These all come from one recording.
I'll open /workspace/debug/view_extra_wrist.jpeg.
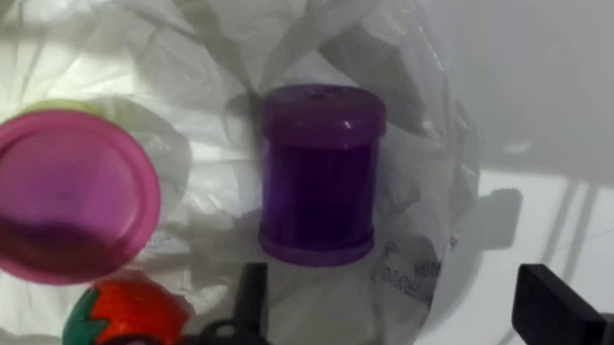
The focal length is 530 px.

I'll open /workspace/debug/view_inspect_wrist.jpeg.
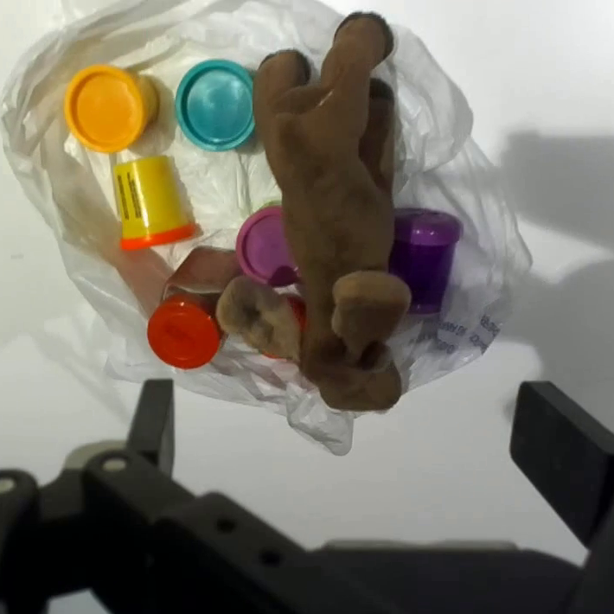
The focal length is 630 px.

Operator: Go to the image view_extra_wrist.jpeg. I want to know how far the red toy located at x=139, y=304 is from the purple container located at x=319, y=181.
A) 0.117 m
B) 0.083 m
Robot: B)
